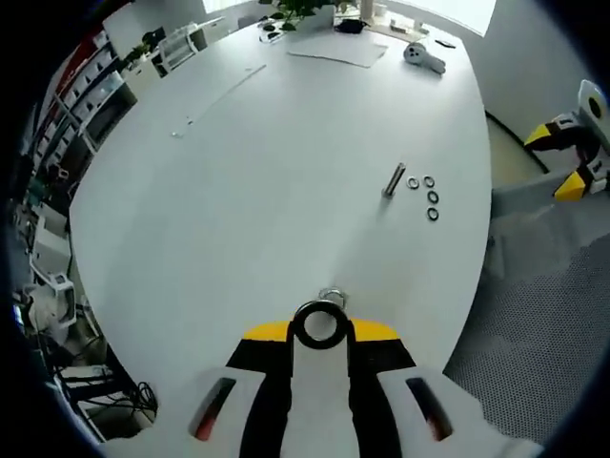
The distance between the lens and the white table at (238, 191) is 10.5 inches.
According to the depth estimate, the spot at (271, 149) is 11.3 inches from the camera.
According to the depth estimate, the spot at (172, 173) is 11.4 inches from the camera.
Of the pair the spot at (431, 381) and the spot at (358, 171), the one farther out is the spot at (358, 171).
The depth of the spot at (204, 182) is 10.9 inches.
